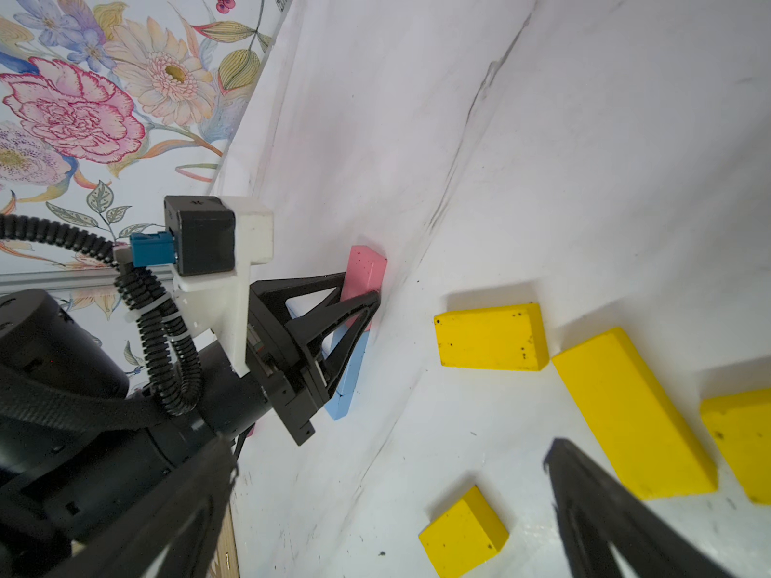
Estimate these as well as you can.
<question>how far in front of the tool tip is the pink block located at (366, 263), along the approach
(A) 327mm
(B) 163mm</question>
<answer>B</answer>
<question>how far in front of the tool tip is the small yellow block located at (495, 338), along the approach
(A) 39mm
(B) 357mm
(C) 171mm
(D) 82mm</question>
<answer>D</answer>
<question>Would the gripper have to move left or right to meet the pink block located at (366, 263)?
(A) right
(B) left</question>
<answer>B</answer>
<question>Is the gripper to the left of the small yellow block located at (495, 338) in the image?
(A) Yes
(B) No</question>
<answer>A</answer>
